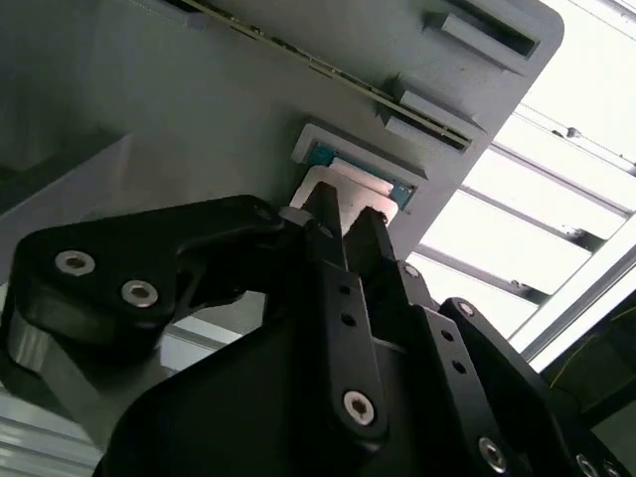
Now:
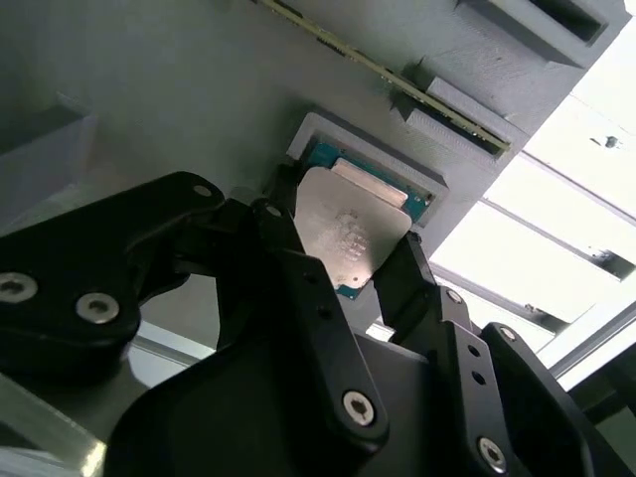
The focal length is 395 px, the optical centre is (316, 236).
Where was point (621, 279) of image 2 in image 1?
[593, 253]
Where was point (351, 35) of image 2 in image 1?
[338, 58]
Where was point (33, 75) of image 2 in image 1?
[80, 105]
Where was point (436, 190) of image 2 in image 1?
[418, 181]
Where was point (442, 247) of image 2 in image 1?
[431, 231]
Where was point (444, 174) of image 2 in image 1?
[424, 167]
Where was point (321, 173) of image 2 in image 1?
[320, 170]
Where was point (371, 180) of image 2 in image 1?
[361, 177]
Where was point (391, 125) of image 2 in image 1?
[376, 130]
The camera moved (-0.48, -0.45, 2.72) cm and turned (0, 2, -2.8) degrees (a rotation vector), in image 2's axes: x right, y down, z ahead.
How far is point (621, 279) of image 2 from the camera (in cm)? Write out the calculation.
In image 1: (593, 253)
Lens distortion: small
Corrected for the turn = (593, 253) rotated by (0, -2, 2.8) degrees = (572, 265)
Disparity in x = 572 - 621 = -49 px
Pixels from centre = 572 - 316 = 256 px
Depth = (focal length * move right - pixels from centre * move ahead) / disparity = (395 * (-0.48) - 256 * 2.72) / (-49) = (-189.6 - 696.32) / (-49) = -885.92 / (-49) = 18.1 cm
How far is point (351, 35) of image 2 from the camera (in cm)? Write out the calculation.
In image 1: (338, 58)
Lens distortion: small
Corrected for the turn = (338, 58) rotated by (0, -2, 2.8) degrees = (333, 59)
Disparity in y = 59 - 35 = 24 px
Pixels from centre = 59 - 236 = -177 px
Depth = (focal length * move down - pixels from centre * move ahead) / disparity = (395 * (-0.45) - (-177) * 2.72) / 24 = (-177.75 - (-481.44)) / 24 = 303.69 / 24 = 12.7 cm
